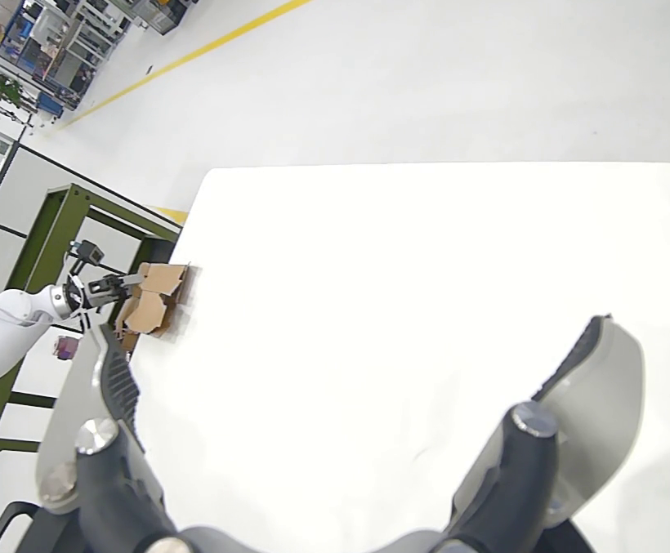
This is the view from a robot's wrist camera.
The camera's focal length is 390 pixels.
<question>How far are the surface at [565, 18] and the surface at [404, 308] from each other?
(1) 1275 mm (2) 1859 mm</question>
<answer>1</answer>
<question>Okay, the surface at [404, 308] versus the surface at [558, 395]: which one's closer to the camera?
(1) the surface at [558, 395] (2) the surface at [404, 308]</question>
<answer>1</answer>
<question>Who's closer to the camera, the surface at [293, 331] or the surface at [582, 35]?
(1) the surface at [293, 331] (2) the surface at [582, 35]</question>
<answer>1</answer>
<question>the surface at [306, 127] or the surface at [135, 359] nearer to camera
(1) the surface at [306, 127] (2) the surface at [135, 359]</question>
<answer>2</answer>
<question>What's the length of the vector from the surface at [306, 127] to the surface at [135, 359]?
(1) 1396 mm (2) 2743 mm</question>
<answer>1</answer>
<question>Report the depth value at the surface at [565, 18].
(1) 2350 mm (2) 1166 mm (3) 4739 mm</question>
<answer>2</answer>
